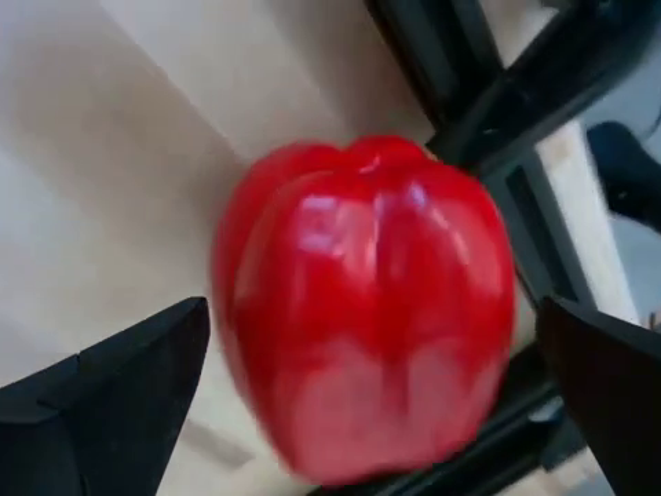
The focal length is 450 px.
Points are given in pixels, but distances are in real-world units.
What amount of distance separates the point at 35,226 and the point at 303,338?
0.09 meters

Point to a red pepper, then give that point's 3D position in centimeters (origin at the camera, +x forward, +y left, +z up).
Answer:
(365, 303), at (8.9, -0.7, -1.1)

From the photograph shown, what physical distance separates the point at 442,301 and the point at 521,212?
77mm

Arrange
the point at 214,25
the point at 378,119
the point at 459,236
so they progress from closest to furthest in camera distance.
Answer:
1. the point at 459,236
2. the point at 214,25
3. the point at 378,119

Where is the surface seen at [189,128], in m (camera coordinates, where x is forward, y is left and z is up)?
(0.126, 0.039, 0.033)

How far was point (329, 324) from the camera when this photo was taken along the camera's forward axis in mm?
89

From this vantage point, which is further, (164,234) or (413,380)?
(164,234)

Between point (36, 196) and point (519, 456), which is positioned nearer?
point (36, 196)

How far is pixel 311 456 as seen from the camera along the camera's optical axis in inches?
3.99

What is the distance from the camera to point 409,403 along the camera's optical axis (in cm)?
10.0

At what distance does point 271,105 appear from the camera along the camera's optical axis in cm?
12.8

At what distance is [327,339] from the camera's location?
9.0cm

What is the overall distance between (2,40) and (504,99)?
124 millimetres

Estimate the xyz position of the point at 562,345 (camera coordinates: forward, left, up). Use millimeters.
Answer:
(96, -51, -21)

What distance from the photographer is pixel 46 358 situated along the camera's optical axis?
0.507 ft

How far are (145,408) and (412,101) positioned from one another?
109 millimetres

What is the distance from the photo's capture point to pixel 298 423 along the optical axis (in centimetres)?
9.7

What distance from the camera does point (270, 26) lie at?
117 mm
